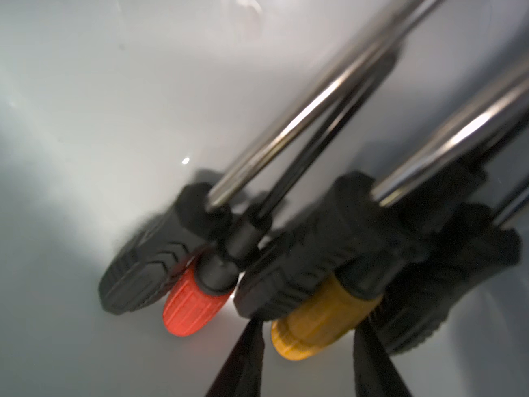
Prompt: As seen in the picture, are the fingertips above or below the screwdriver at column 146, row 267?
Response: below

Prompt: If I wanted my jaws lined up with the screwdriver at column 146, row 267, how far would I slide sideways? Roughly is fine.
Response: 5 centimeters left

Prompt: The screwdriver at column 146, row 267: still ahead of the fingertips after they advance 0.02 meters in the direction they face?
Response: no

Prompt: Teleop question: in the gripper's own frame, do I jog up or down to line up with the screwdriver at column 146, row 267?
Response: up

